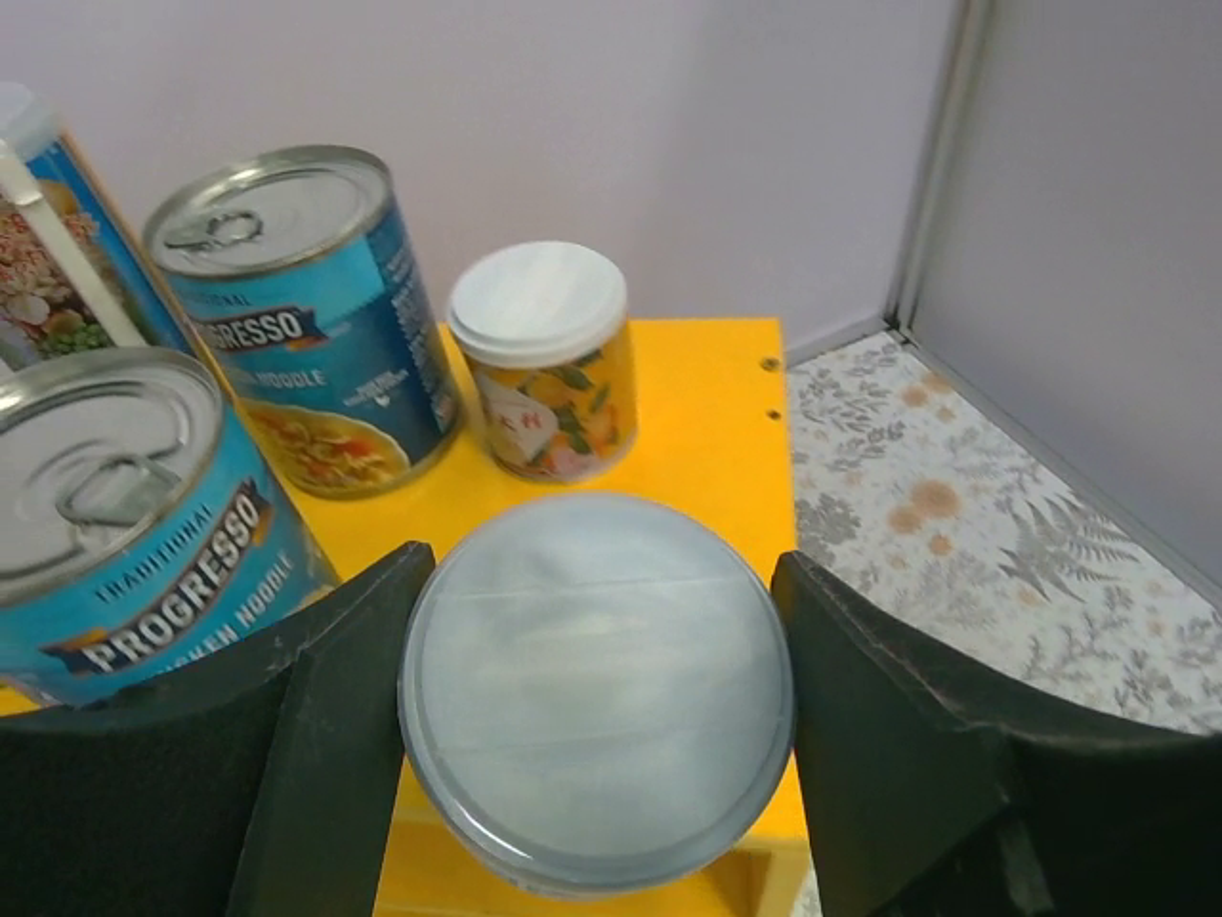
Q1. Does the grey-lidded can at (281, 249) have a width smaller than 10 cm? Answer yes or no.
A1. Yes.

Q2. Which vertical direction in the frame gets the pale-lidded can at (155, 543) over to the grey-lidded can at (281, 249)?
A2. Up.

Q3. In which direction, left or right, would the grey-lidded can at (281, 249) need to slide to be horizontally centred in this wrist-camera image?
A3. Right.

